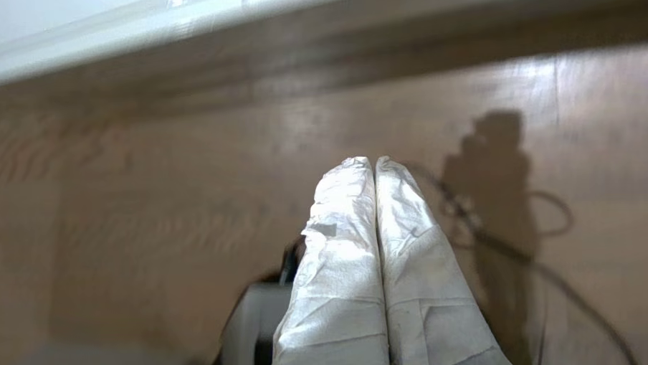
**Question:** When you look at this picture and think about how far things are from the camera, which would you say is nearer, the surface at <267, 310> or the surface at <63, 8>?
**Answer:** The surface at <63, 8> is closest.

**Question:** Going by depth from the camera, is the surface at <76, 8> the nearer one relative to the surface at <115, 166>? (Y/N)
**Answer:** Y.

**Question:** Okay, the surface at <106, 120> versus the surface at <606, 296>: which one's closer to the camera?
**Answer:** The surface at <606, 296> is closer to the camera.

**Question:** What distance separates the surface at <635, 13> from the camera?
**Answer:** Roughly 0.685 m.

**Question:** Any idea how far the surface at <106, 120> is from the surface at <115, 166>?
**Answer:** They're about 0.112 m apart.

